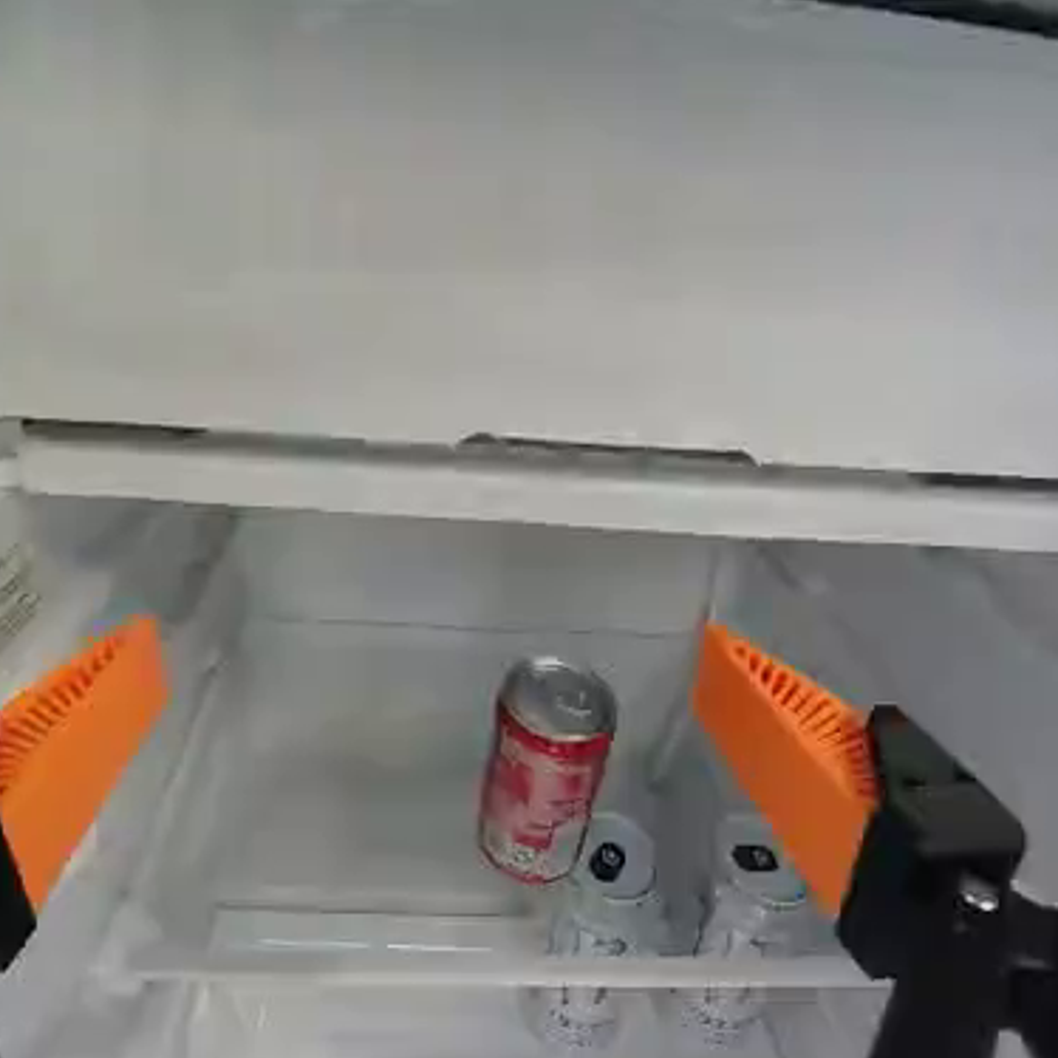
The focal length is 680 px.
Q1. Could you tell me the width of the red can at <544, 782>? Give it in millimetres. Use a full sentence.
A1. The estimated width of the red can at <544, 782> is 53 mm.

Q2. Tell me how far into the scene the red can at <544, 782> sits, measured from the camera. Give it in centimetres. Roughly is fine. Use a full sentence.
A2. Measured from the camera, the red can at <544, 782> is 31 cm away.

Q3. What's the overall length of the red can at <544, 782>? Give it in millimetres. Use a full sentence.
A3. From one end to the other, the red can at <544, 782> is roughly 114 mm.

